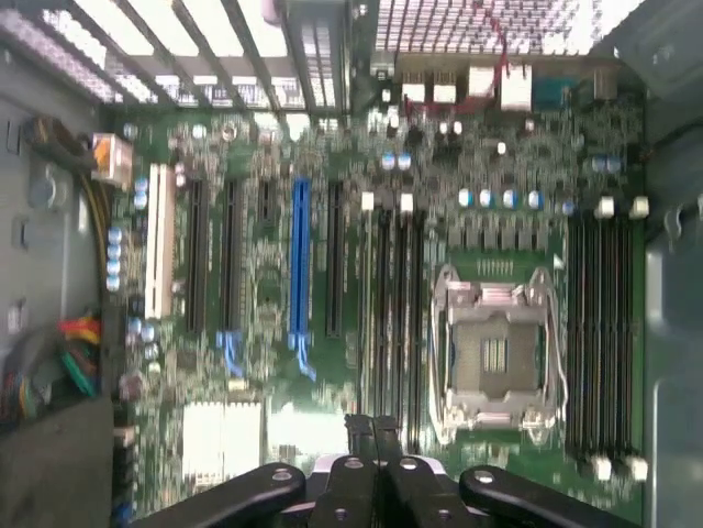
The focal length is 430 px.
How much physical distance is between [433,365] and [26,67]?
0.26 m

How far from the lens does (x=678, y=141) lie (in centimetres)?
23.2

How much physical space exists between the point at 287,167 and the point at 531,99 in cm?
14.2

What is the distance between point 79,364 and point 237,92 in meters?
0.17

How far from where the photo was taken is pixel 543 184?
0.26 meters

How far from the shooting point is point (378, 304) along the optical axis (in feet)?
0.84

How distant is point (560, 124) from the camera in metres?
0.26

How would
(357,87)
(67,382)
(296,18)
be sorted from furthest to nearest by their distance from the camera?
(357,87) > (67,382) > (296,18)

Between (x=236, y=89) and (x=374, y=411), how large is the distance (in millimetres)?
197

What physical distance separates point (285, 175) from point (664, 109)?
22.1cm

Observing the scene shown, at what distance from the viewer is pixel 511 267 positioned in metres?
0.26

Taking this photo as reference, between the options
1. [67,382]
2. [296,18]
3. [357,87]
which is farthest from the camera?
[357,87]

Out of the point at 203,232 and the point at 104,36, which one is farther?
the point at 203,232

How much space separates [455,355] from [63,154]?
0.23 metres

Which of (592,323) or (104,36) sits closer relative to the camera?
(104,36)

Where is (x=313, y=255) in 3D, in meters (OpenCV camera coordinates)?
(-0.022, -0.008, 0.258)

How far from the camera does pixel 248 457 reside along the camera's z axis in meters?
0.25

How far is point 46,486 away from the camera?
0.600 ft

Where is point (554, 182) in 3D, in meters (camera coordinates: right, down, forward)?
(0.123, -0.053, 0.260)

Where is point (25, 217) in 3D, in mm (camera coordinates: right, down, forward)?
(-154, -25, 202)

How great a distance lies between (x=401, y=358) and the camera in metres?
0.26

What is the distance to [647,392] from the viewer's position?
25.4 centimetres

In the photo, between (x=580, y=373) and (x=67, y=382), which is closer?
(x=67, y=382)
